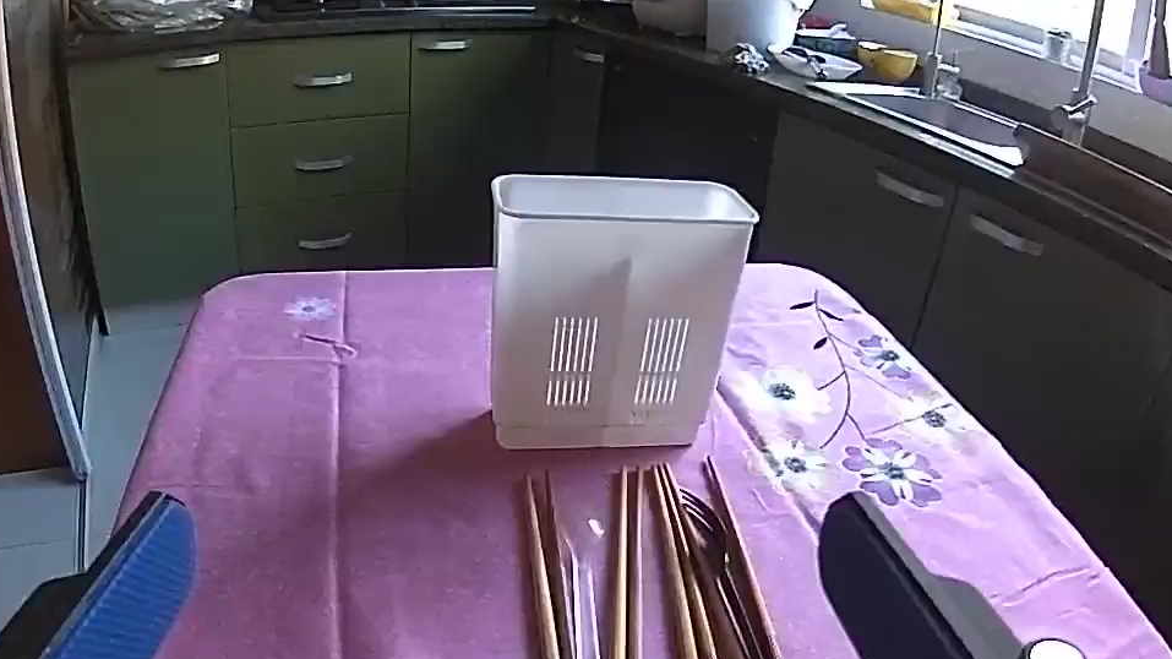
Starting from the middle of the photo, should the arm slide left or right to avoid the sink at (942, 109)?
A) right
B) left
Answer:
B
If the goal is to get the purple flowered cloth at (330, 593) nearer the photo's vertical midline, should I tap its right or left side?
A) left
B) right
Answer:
A
